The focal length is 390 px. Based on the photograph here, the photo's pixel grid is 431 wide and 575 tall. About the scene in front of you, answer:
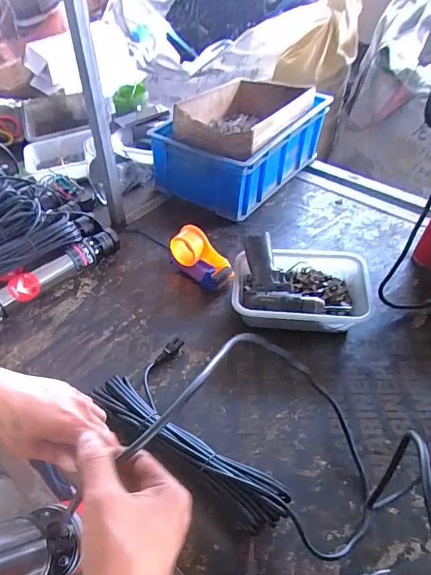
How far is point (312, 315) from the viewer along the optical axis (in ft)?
2.42

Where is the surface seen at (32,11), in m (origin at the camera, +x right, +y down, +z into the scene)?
(-0.798, -1.123, 1.830)

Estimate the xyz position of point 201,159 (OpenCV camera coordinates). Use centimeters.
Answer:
(-4.7, -28.1, 101.5)

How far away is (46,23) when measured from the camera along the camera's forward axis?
1854 millimetres

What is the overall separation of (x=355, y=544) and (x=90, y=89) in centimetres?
91.1

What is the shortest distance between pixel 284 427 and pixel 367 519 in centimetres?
17.3

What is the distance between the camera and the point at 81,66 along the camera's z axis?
2.667 ft

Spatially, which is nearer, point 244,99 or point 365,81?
point 244,99

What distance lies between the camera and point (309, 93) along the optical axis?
1196 millimetres

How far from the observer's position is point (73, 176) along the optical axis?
3.773 ft

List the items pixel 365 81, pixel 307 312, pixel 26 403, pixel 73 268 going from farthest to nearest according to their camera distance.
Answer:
1. pixel 365 81
2. pixel 73 268
3. pixel 307 312
4. pixel 26 403

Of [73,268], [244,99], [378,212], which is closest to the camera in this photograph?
[73,268]

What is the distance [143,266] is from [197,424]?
1.446 ft

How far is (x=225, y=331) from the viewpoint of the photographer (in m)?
0.77

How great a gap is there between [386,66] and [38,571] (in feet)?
8.20

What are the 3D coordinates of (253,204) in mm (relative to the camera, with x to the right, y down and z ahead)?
(83, -188, 1087)

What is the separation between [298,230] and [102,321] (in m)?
0.54

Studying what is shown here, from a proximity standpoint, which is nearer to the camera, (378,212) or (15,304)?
(15,304)

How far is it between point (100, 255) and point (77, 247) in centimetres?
6.3

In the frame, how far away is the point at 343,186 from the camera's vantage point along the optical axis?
3.989ft

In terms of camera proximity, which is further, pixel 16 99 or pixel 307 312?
pixel 16 99

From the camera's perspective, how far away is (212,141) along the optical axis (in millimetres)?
1031

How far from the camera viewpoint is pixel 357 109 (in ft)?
7.47
